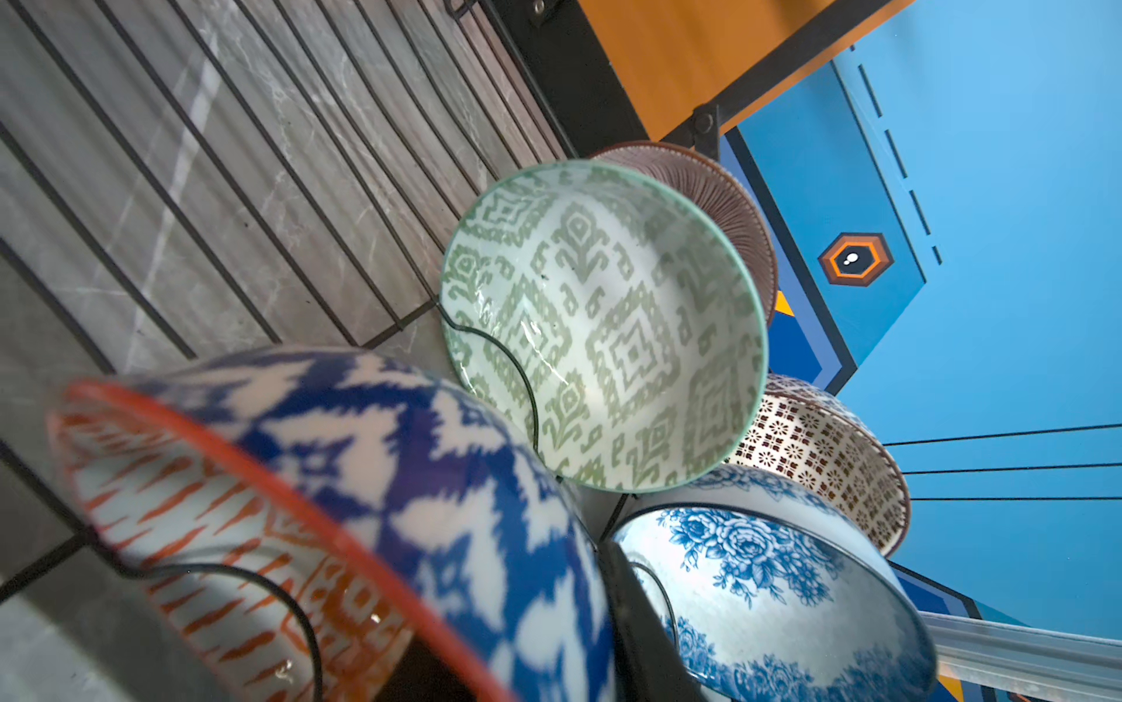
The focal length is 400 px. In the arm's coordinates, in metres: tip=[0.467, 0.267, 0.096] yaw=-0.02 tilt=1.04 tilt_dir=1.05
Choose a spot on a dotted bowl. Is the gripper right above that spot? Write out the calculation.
Dotted bowl: pixel (837, 463)
Where the gripper would land: (412, 546)
Gap right in the picture: about 0.169 m
Gap up in the picture: about 0.030 m
Picture right, in the arm's axes = (cos(yaw), sin(yaw)) = (cos(-0.02), sin(-0.02)) = (1.000, -0.020)
Picture up, in the arm's axes = (-sin(yaw), cos(yaw)) = (0.020, 1.000)
Move = gap right * picture right + gap up * picture up = 0.169 * (1.000, -0.020) + 0.030 * (0.020, 1.000) = (0.170, 0.027) m
Target = tip + move = (0.467, 0.267) + (0.170, 0.027) = (0.637, 0.294) m
Distance to move = sqrt(0.170^2 + 0.027^2) = 0.172 m
Lined up (within 0.02 m)? 0.172 >= 0.02, so no
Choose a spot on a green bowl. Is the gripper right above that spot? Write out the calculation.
Green bowl: pixel (606, 328)
Where the gripper would land: (412, 546)
Gap right in the picture: about 0.065 m
Gap up in the picture: about 0.087 m
Picture right, in the arm's axes = (cos(yaw), sin(yaw)) = (cos(-0.02), sin(-0.02)) = (1.000, -0.020)
Picture up, in the arm's axes = (-sin(yaw), cos(yaw)) = (0.020, 1.000)
Move = gap right * picture right + gap up * picture up = 0.065 * (1.000, -0.020) + 0.087 * (0.020, 1.000) = (0.067, 0.086) m
Target = tip + move = (0.467, 0.267) + (0.067, 0.086) = (0.534, 0.353) m
Distance to move = sqrt(0.067^2 + 0.086^2) = 0.109 m
Lined up (within 0.02 m)? 0.109 >= 0.02, so no
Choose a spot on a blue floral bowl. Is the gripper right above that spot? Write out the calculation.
Blue floral bowl: pixel (758, 584)
Where the gripper would land: (412, 546)
Gap right in the picture: about 0.164 m
Gap up in the picture: about -0.022 m
Picture right, in the arm's axes = (cos(yaw), sin(yaw)) = (cos(-0.02), sin(-0.02)) = (1.000, -0.020)
Picture up, in the arm's axes = (-sin(yaw), cos(yaw)) = (0.020, 1.000)
Move = gap right * picture right + gap up * picture up = 0.164 * (1.000, -0.020) + (-0.022) * (0.020, 1.000) = (0.164, -0.025) m
Target = tip + move = (0.467, 0.267) + (0.164, -0.025) = (0.631, 0.242) m
Distance to move = sqrt(0.164^2 + (-0.025)^2) = 0.166 m
Lined up (within 0.02 m)? 0.166 >= 0.02, so no
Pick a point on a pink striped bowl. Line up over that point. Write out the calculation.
Pink striped bowl: pixel (728, 195)
Where the gripper would land: (412, 546)
Gap right in the picture: about 0.064 m
Gap up in the picture: about 0.115 m
Picture right, in the arm's axes = (cos(yaw), sin(yaw)) = (cos(-0.02), sin(-0.02)) = (1.000, -0.020)
Picture up, in the arm's axes = (-sin(yaw), cos(yaw)) = (0.020, 1.000)
Move = gap right * picture right + gap up * picture up = 0.064 * (1.000, -0.020) + 0.115 * (0.020, 1.000) = (0.066, 0.114) m
Target = tip + move = (0.467, 0.267) + (0.066, 0.114) = (0.533, 0.381) m
Distance to move = sqrt(0.066^2 + 0.114^2) = 0.132 m
Lined up before moving (within 0.02 m)? 0.132 >= 0.02, so no
